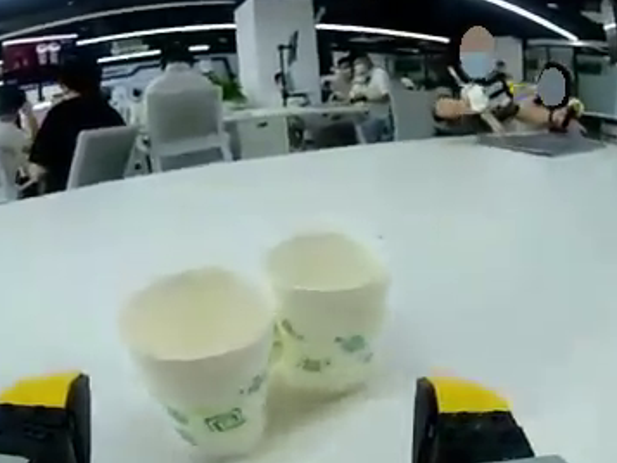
[INFO] depth at point (467, 223) (m): 0.46
[INFO] depth at point (284, 142) (m): 2.97
[INFO] depth at point (246, 147) (m): 2.76
[INFO] depth at point (261, 97) (m): 5.23
